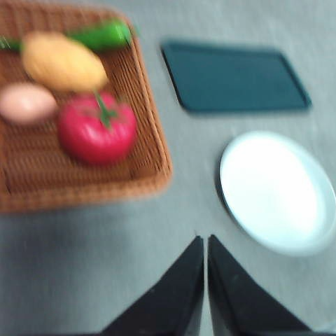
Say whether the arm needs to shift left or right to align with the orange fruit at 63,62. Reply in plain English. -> My answer: left.
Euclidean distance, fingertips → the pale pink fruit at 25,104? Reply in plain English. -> Around 12.3 inches, I'd say.
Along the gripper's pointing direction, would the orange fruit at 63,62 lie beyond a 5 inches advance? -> yep
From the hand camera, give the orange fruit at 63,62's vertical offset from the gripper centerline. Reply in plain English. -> 2.2 inches up relative to the gripper axis.
